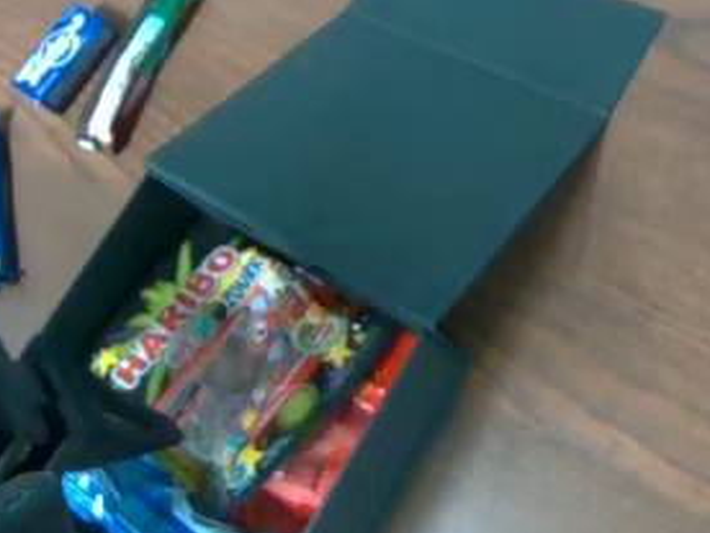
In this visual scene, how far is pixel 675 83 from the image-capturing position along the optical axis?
472 mm

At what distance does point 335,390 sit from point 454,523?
98mm

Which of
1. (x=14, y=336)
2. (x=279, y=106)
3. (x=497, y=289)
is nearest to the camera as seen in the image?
(x=497, y=289)

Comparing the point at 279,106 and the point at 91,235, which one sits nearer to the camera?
the point at 279,106

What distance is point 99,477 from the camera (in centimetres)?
44.6

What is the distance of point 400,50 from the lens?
0.533 m

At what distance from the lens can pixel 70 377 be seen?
0.361 metres

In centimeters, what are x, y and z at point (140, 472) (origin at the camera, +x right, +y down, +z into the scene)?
(-10.7, 10.4, 44.7)

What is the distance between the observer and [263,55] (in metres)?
0.585

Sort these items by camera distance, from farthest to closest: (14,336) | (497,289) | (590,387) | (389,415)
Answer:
(14,336) → (497,289) → (590,387) → (389,415)

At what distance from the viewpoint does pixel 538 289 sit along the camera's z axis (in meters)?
0.466

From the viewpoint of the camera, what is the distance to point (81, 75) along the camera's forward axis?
0.625 meters

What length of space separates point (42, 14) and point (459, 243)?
425 millimetres

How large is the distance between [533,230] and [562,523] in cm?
16.2

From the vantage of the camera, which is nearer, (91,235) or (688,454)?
(688,454)

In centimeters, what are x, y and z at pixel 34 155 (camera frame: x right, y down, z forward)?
(-22.7, -8.0, 62.9)

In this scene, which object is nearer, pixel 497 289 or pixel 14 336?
pixel 497 289

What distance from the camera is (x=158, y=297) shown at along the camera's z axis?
500mm

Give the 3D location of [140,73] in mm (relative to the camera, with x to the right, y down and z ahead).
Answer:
(-147, -135, 599)

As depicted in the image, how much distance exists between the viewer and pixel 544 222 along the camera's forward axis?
0.477m

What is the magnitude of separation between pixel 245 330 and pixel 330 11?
0.242 m

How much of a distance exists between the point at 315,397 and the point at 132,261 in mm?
150

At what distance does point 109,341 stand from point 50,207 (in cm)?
15.7
